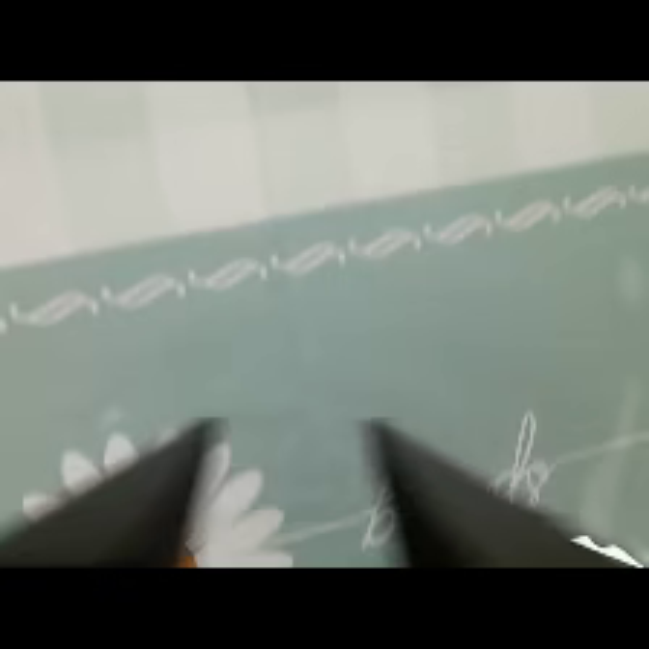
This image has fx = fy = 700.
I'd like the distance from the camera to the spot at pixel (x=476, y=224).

Depth: 12.4in.

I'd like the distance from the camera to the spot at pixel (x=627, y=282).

Depth: 13.3in.

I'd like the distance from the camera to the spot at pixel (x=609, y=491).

Depth: 13.7in.

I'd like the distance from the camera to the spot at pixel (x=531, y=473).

Depth: 13.2in.

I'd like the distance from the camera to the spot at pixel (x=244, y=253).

Depth: 11.4in.

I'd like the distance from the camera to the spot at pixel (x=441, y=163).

Depth: 12.1in.

